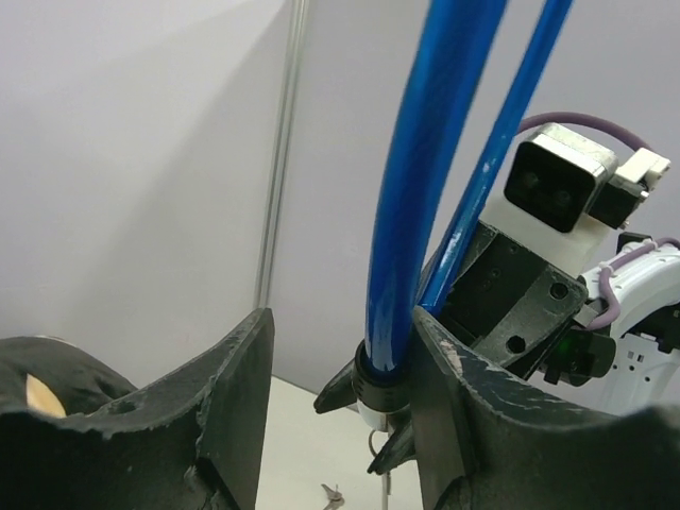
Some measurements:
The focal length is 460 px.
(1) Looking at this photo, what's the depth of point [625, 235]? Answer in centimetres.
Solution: Depth: 50.4 centimetres.
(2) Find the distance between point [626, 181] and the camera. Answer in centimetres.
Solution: About 20.7 centimetres.
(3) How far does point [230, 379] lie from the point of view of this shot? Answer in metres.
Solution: It's roughly 0.088 metres from the lens.
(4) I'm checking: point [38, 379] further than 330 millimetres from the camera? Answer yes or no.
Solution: yes
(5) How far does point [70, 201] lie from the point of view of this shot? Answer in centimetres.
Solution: It's roughly 72.3 centimetres from the lens.
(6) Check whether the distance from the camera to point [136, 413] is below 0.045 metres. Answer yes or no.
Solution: no
